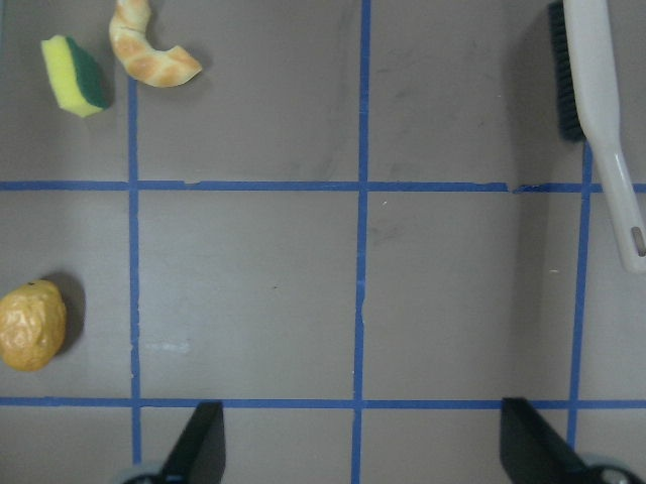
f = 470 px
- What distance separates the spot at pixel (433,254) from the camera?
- approximately 506mm
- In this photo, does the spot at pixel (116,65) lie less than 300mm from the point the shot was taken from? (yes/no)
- no
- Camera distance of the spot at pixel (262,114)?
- approximately 493mm
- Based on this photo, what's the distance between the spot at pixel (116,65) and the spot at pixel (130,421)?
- approximately 390mm
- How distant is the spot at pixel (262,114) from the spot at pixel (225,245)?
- approximately 146mm
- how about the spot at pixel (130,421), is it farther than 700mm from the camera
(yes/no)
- no
